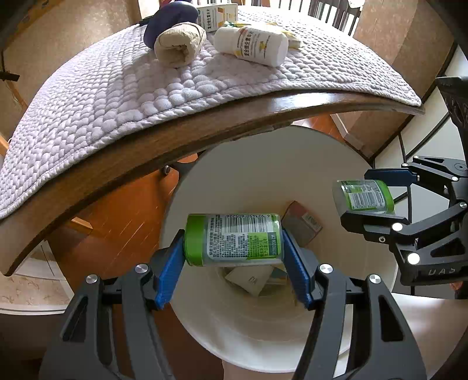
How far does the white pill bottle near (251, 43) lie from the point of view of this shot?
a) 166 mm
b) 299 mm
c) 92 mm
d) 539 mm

c

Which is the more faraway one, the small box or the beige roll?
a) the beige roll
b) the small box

b

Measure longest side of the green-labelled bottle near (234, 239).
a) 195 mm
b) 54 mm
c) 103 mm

b

